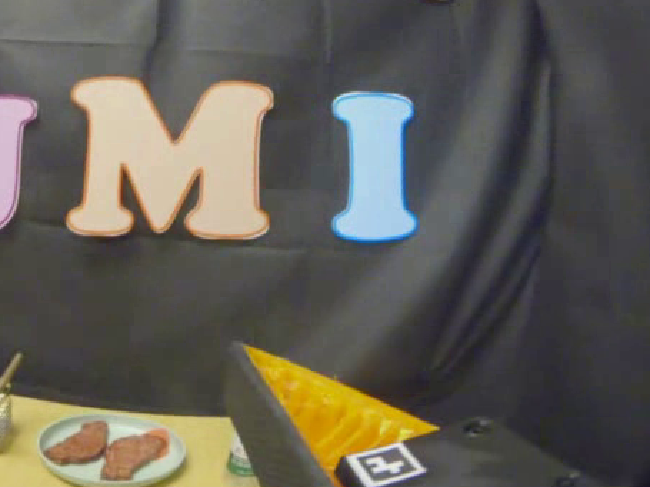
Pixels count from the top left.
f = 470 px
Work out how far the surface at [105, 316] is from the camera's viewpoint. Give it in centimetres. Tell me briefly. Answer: The distance from the camera to the surface at [105, 316] is 75.5 cm.
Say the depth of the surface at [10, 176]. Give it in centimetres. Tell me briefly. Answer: The z-distance from the camera to the surface at [10, 176] is 67.1 cm.
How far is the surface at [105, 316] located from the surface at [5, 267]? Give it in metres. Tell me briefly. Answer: The straight-line distance between the surface at [105, 316] and the surface at [5, 267] is 0.210 m.
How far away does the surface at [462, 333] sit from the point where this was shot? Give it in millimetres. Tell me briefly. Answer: The surface at [462, 333] has a depth from the camera of 1008 mm.
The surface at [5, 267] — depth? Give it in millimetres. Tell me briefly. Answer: In camera coordinates, the surface at [5, 267] has a depth of 685 mm.
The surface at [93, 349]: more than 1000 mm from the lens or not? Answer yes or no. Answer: no
